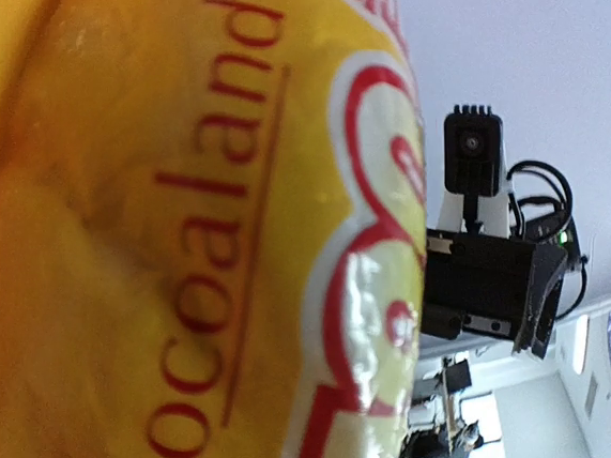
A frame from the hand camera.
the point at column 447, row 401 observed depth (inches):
102
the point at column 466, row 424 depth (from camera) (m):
2.36
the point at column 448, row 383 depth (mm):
2702
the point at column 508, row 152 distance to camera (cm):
54
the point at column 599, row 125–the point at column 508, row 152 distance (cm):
19
